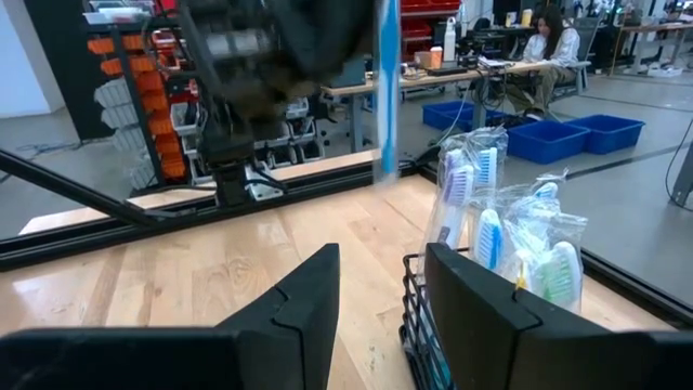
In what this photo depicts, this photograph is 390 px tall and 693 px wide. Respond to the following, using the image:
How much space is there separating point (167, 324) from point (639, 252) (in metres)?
2.153

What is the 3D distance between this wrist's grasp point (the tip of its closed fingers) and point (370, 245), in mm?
395

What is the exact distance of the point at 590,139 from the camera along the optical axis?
112.28 inches

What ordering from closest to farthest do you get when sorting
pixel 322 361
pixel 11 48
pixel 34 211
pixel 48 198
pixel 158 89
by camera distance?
pixel 322 361 < pixel 158 89 < pixel 34 211 < pixel 48 198 < pixel 11 48

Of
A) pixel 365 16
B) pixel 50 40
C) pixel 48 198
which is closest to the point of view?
pixel 365 16

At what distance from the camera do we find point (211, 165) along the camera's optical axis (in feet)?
1.838

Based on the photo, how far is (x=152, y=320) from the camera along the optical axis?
1.289 ft

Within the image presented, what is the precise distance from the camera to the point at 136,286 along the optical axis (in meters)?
0.449

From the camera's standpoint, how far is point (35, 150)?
354.8 cm

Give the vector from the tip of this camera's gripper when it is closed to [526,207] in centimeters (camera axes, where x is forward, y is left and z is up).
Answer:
(5.4, -7.4, 1.3)

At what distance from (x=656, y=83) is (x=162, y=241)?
20.920 feet

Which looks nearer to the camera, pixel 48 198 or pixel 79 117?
pixel 48 198

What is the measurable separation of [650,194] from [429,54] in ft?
5.879

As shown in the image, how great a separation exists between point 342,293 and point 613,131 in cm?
325.0

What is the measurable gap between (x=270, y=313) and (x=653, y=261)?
7.284 ft

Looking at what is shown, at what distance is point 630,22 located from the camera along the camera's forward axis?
4.728 m

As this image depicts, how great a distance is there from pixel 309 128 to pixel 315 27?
2095 millimetres

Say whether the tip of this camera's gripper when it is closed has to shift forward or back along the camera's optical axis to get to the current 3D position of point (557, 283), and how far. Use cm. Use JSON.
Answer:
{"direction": "forward", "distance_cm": 3.5}

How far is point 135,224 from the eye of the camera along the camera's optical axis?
54.6 centimetres

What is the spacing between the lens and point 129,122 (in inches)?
91.78

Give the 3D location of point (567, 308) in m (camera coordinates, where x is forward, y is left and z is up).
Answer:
(0.147, -0.093, -0.047)

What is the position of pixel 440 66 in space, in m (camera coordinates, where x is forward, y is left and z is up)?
(2.711, -0.719, 1.013)

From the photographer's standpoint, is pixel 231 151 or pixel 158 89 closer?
pixel 231 151

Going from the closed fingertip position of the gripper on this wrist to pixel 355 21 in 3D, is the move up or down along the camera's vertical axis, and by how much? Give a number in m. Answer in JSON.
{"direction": "up", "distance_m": 0.126}

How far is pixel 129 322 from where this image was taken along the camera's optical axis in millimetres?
392

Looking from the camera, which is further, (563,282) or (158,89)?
(158,89)

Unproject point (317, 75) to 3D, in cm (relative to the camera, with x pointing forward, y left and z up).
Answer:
(23.8, 2.1, 8.3)
